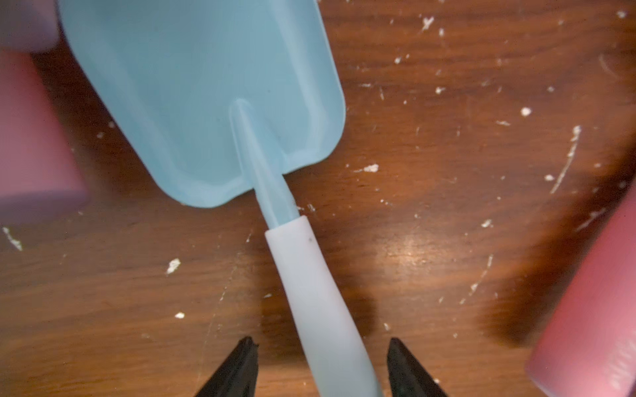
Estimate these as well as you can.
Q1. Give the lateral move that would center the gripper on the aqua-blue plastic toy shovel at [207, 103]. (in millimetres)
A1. 42 mm left

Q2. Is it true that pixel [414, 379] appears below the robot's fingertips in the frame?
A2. Yes

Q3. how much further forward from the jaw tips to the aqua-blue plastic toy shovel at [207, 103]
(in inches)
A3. Approximately 1.2 in

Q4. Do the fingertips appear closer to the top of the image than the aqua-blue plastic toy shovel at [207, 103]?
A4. No

